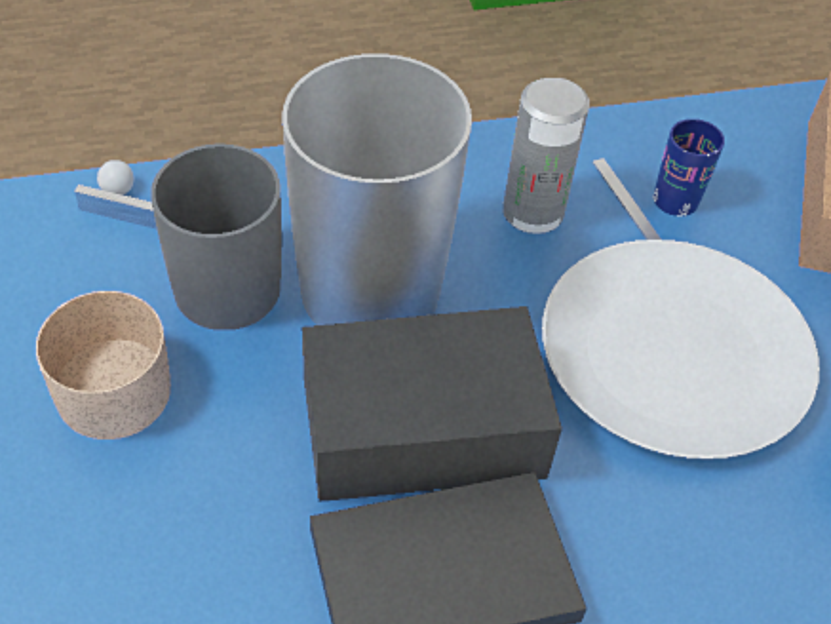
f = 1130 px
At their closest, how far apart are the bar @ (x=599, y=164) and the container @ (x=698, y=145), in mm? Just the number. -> 17
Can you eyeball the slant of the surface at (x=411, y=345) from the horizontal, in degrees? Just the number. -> 0
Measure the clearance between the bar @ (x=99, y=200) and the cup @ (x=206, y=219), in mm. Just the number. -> 26
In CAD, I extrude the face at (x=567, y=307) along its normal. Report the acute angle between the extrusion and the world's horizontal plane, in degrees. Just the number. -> 66
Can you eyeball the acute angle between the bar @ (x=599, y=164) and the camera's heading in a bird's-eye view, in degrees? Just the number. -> 26
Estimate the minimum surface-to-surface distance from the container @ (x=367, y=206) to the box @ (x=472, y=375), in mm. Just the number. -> 22
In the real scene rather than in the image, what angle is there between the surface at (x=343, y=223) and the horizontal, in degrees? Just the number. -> 88
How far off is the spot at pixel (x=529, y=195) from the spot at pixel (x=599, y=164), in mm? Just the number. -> 121
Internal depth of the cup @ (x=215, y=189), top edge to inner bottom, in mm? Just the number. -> 115
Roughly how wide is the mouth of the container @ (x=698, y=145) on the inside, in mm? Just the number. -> 41
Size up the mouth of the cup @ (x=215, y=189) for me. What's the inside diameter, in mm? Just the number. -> 91
